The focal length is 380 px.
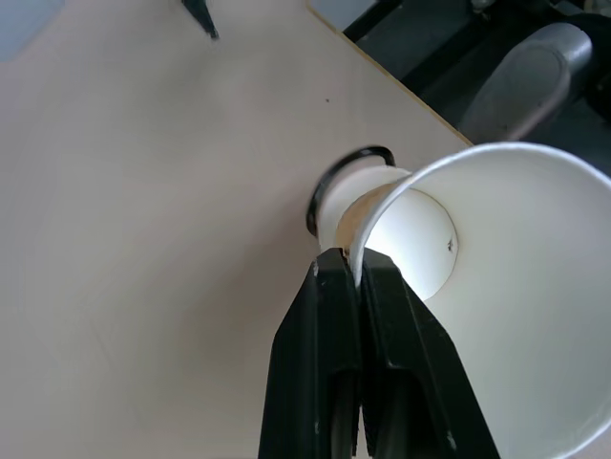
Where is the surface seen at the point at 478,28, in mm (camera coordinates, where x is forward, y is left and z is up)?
(904, -423, 494)

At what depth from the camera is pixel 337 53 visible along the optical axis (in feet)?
1.186

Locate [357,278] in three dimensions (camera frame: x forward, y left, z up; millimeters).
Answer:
(78, -11, -10)

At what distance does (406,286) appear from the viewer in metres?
0.072

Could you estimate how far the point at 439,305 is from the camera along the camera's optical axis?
0.154 metres

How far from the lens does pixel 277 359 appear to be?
63 millimetres

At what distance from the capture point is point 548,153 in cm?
7.3

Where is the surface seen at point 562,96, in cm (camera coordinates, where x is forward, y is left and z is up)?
(43.6, -30.3, 15.9)

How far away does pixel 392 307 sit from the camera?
0.068 m

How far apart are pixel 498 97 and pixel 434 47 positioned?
0.590 m

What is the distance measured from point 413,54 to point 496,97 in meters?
0.586

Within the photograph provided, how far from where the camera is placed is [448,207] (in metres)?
0.149

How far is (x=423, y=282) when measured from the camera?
0.157 meters

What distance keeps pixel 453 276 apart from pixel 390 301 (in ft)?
0.316

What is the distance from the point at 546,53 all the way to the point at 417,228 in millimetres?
408

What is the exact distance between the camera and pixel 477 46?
2.947 feet
